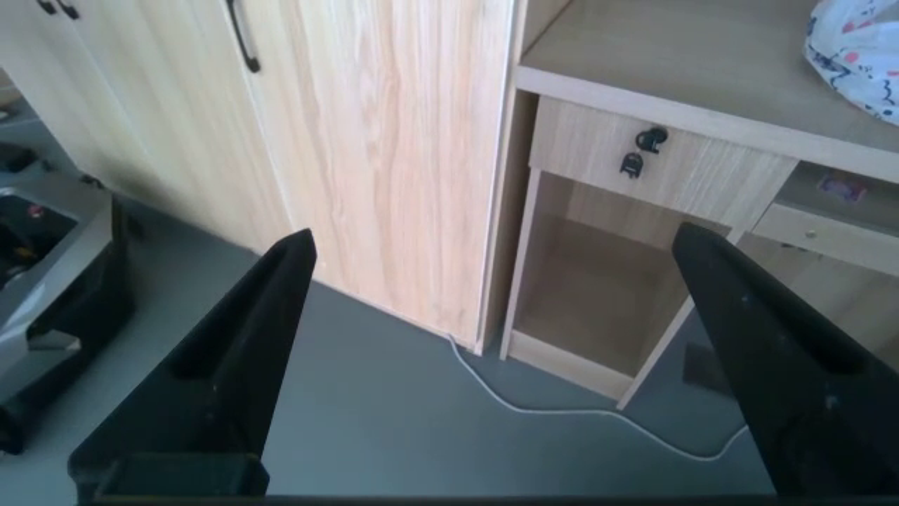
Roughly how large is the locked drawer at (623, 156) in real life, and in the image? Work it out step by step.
Real size: about 28.2 cm
Opposite edges: (536, 134), (772, 195)
Apparent size = sqrt((772 - 536)^2 + (195 - 134)^2) = 244 px
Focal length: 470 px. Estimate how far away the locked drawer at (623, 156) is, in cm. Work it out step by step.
Distance from the camera = focal length * real size / apparent size = 470 * 28.2 / 244 = 54.3 cm
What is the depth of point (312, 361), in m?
1.035
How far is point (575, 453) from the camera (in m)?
0.925
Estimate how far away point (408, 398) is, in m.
0.988
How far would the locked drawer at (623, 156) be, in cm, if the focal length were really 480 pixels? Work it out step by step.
Distance from the camera = focal length * real size / apparent size = 480 * 28.2 / 244 = 55.5 cm
